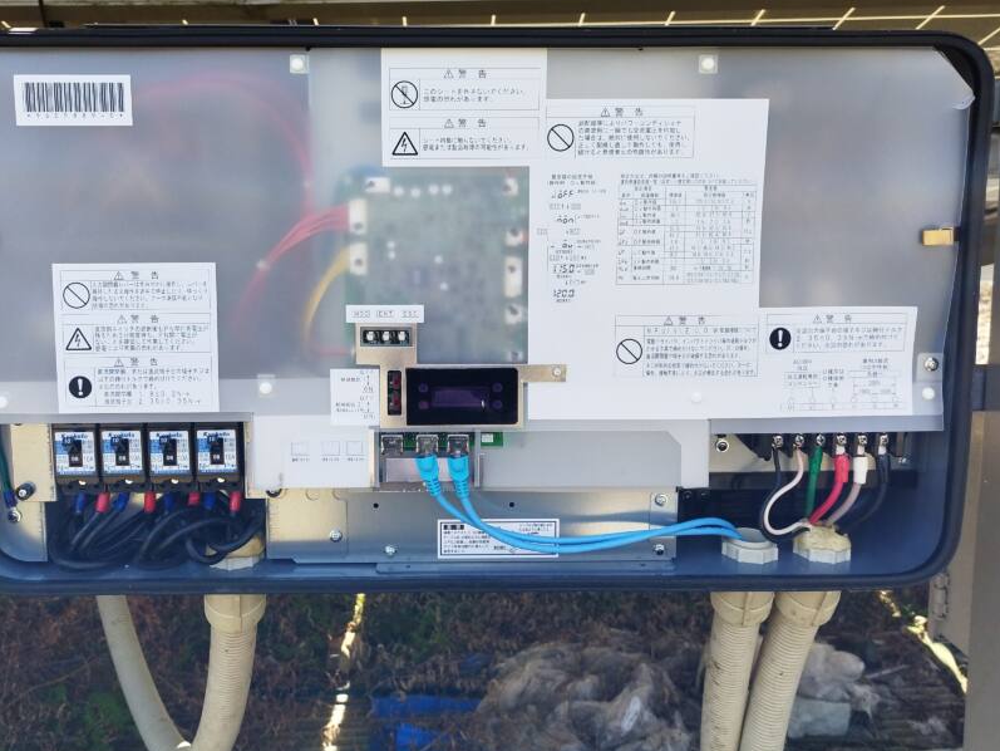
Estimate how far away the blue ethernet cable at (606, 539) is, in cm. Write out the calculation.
Edges: (418, 456), (741, 538)
True size ~ 25.0 cm
Apparent size = sqrt((741 - 418)**2 + (538 - 456)**2) = 333 px
Focal length ~ 980 px
Depth = focal length * true size / apparent size = 980 * 25.0 / 333 = 73.6 cm
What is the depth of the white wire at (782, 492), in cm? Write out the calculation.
Edges: (797, 448), (800, 530)
True size ~ 6.2 cm
Apparent size = sqrt((800 - 797)**2 + (530 - 448)**2) = 82 px
Depth = focal length * true size / apparent size = 980 * 6.2 / 82 = 74.1 cm
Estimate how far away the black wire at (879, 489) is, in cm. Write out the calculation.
Edges: (888, 454), (844, 529)
True size ~ 6.6 cm
Apparent size = sqrt((888 - 844)**2 + (529 - 454)**2) = 87 px
Depth = focal length * true size / apparent size = 980 * 6.6 / 87 = 74.3 cm
